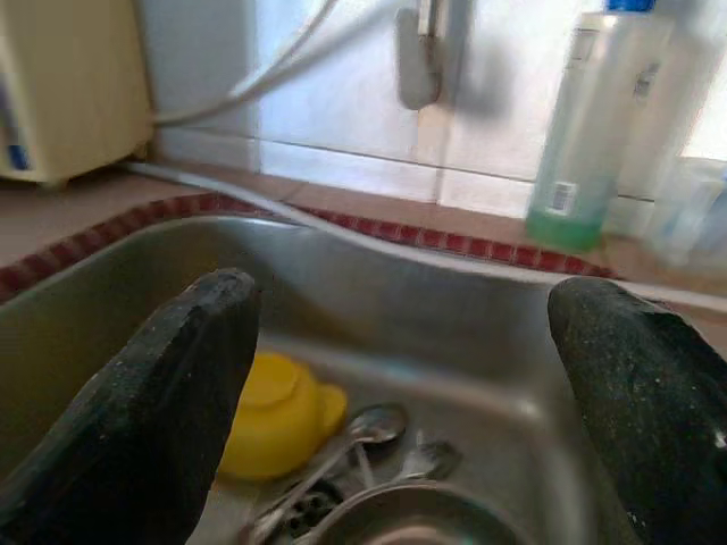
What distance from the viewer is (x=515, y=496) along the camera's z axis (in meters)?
0.338

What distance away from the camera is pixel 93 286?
0.334 metres

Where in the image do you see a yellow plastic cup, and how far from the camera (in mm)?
[280, 413], 349 mm

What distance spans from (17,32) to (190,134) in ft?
0.605

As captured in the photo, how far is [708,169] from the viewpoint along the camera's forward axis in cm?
34.4

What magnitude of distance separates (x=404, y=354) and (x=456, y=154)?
0.646ft

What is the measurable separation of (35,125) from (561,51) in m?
0.420

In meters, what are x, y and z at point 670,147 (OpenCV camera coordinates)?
(0.265, -0.101, 0.381)

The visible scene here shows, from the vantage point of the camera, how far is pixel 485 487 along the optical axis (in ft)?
1.126

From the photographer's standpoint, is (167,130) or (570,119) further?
(167,130)

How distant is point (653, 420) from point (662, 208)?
360mm

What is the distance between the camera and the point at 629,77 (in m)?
0.314

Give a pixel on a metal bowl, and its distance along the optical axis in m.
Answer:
(409, 522), 0.304 m

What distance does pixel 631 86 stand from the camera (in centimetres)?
31.6

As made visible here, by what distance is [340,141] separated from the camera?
0.453 metres

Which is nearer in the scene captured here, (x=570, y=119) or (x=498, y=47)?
(x=570, y=119)

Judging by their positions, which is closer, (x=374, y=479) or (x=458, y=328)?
(x=374, y=479)

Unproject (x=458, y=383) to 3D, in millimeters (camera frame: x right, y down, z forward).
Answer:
(89, 108, 411)

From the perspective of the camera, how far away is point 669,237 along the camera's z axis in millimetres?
352
